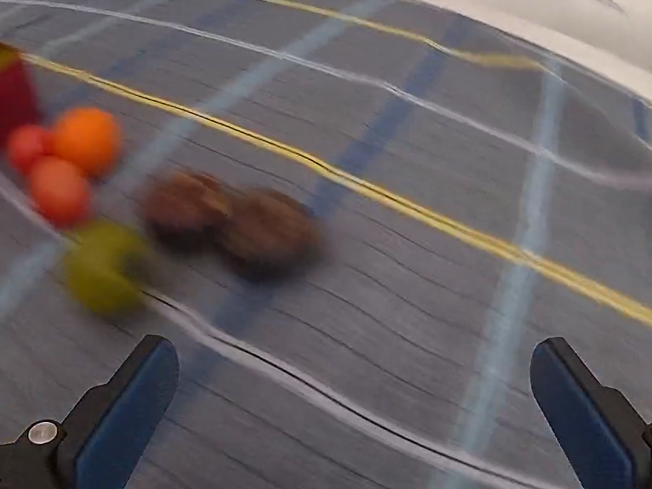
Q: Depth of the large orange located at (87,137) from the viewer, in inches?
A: From the lens, the large orange located at (87,137) is about 7.7 in away.
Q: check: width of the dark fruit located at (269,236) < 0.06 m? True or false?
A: true
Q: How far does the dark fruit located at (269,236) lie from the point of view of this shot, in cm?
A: The camera is separated from the dark fruit located at (269,236) by 17.5 cm.
